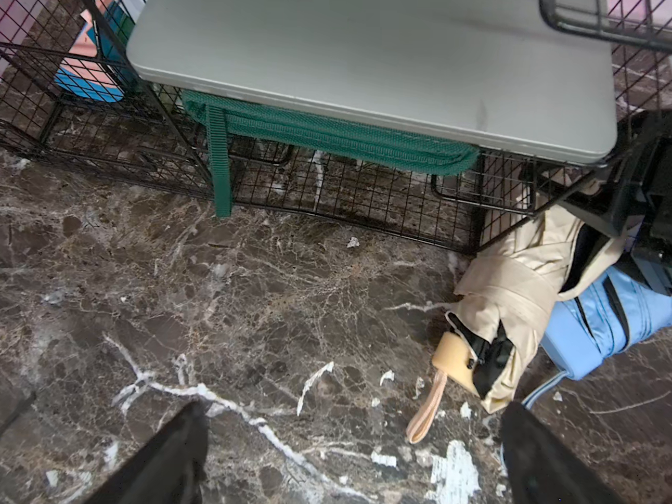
With respect to the beige umbrella located at (518, 278), does a rightward slide of the gripper in the camera image move it toward it or away from it?
toward it
Which of right or left would make the claim 'the light blue umbrella located at (611, 322) isn't on the gripper's ___' the truth, judging by the camera view?
left
If the beige umbrella located at (518, 278) were pushed farther away from the gripper in the camera view, which side of the gripper would it end up on, right or left?
right
